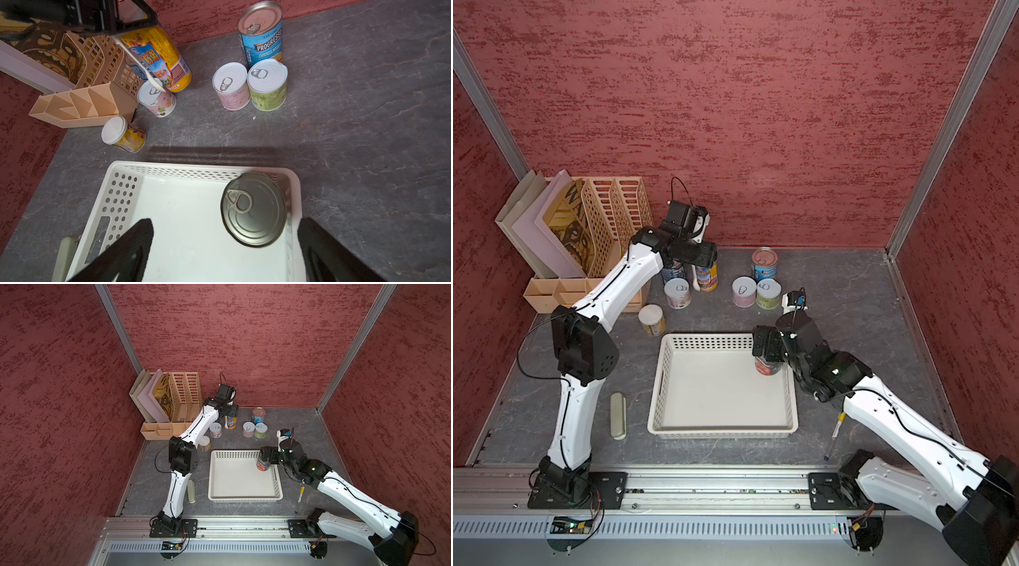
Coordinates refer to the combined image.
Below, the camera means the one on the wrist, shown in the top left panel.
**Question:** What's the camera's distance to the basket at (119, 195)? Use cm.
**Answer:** That's 31.8 cm.

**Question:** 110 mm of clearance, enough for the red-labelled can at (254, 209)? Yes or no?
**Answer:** yes

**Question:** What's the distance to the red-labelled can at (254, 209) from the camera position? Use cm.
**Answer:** I'd estimate 17.8 cm.

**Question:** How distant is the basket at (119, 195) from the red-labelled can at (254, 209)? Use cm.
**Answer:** roughly 28.2 cm

